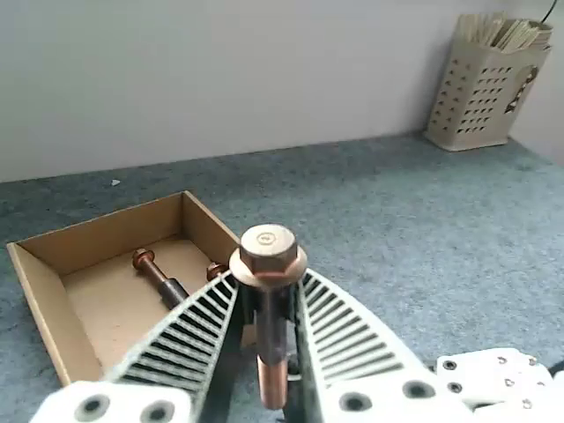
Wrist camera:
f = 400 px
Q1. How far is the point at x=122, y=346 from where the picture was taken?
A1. 29.7 cm

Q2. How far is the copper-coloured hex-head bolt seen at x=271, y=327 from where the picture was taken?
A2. 12.5 cm

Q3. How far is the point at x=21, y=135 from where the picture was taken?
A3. 42.3 cm

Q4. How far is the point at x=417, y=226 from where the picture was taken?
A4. 46.5 cm

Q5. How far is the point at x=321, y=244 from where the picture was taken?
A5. 41.9 cm

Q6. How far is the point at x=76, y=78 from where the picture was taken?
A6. 41.4 cm

